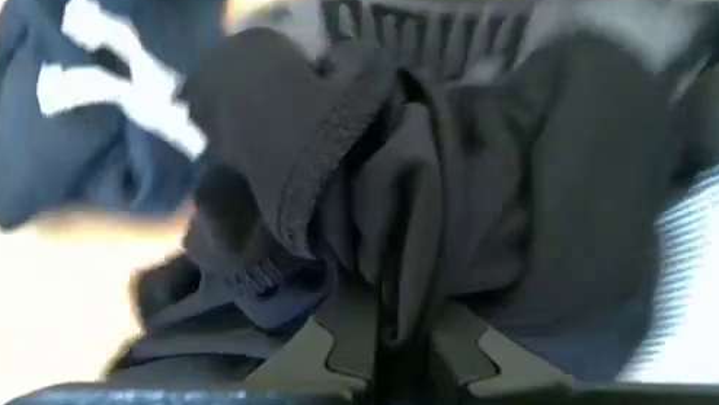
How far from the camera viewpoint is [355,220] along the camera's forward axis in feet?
0.312

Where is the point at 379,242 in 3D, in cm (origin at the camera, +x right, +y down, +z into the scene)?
(0.4, 0.8, 9.3)

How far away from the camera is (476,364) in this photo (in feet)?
0.203

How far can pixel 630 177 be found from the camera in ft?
0.467

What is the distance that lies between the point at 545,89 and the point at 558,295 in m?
0.058

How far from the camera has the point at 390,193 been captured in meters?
0.093

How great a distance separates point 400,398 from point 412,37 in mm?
123

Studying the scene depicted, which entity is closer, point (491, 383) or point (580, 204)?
point (491, 383)

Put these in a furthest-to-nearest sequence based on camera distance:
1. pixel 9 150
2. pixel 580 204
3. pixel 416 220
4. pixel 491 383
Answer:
pixel 9 150 > pixel 580 204 > pixel 416 220 > pixel 491 383

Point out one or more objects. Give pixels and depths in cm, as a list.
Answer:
- black garment [457,217]: 10.2 cm

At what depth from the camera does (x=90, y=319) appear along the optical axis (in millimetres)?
235

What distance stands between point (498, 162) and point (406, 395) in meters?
0.061

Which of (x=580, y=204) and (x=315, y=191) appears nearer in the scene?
(x=315, y=191)

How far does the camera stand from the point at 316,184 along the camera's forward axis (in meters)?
0.093

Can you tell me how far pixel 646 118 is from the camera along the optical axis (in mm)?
150

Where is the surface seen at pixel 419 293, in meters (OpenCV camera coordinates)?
(0.011, 0.016, 0.085)

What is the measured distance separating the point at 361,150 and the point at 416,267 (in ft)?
0.086

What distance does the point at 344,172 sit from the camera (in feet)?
0.315
